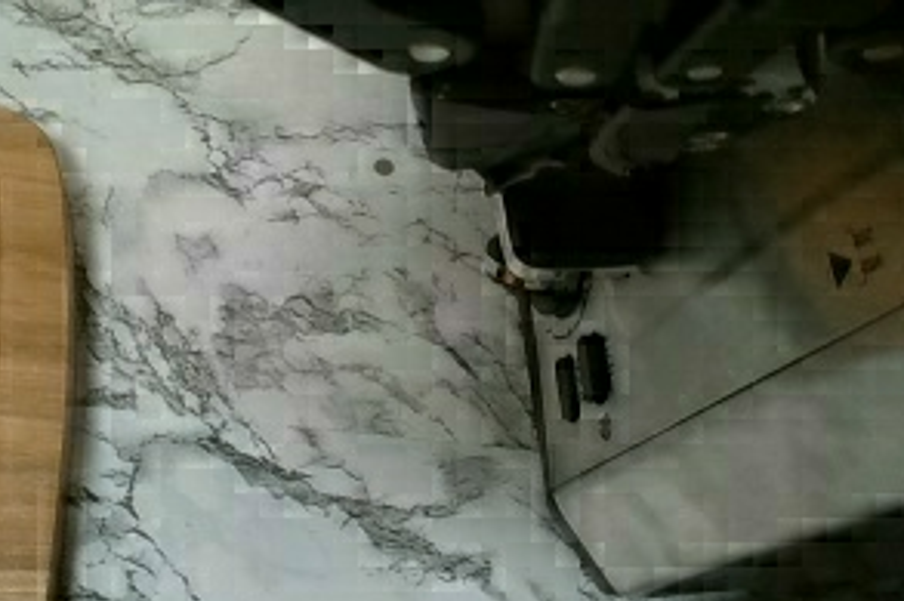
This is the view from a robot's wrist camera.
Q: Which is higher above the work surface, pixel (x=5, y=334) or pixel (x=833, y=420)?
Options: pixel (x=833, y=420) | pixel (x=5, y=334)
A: pixel (x=833, y=420)
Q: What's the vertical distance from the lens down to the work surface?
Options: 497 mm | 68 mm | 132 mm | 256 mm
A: 256 mm
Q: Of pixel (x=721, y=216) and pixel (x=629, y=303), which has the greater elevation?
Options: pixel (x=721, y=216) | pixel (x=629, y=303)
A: pixel (x=721, y=216)
